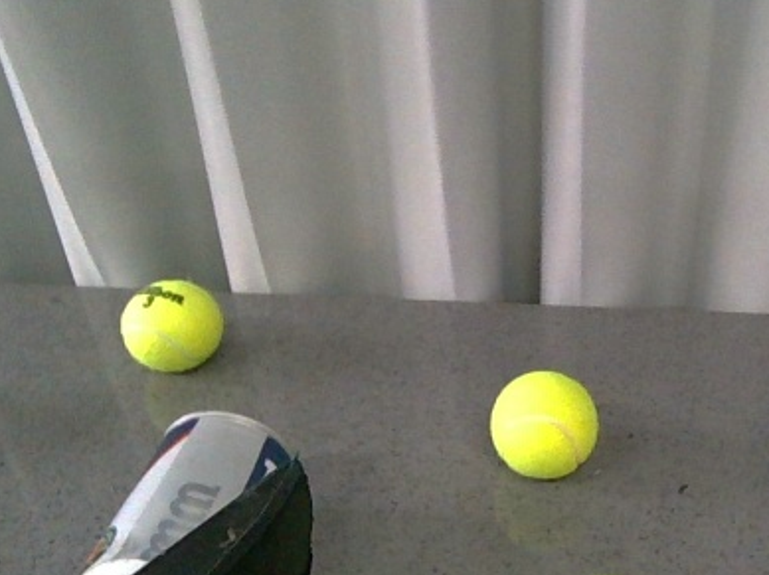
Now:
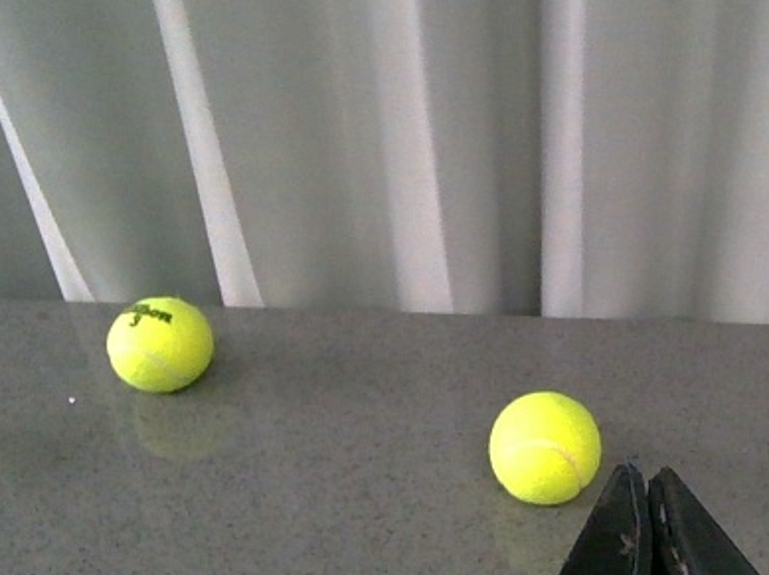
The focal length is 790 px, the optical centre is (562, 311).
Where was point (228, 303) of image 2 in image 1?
[235, 289]
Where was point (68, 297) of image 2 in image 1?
[79, 282]
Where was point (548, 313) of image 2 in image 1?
[547, 300]
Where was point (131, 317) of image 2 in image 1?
[144, 298]
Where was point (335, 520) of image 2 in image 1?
[341, 492]
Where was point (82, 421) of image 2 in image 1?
[95, 399]
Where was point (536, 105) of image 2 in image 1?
[537, 98]
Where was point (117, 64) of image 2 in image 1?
[132, 55]
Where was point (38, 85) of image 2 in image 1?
[56, 75]
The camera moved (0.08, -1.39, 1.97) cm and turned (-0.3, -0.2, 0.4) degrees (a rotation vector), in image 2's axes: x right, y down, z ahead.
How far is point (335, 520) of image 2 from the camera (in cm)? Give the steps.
Same point in image 1: (341, 492)
Lens distortion: small
Without the rotation = (341, 492) rotated by (0.3, 0.2, -0.4) degrees = (345, 489)
Shift in y = 489 - 520 = -31 px
Pixels from centre = 489 - 311 = 178 px
Depth = (focal length · move down - pixels from centre · move ahead) / shift = (790 · (-1.39) - 178 · 1.97) / (-31) = (-1098.1 - 350.66) / (-31) = -1448.76 / (-31) = 46.7 cm
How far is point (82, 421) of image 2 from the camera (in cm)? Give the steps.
Same point in image 1: (95, 399)
Lens distortion: small
Without the rotation = (95, 399) rotated by (0.3, 0.2, -0.4) degrees = (100, 398)
Shift in y = 398 - 421 = -23 px
Pixels from centre = 398 - 311 = 87 px
Depth = (focal length · move down - pixels from centre · move ahead) / shift = (790 · (-1.39) - 87 · 1.97) / (-23) = (-1098.1 - 171.39) / (-23) = -1269.49 / (-23) = 55.2 cm
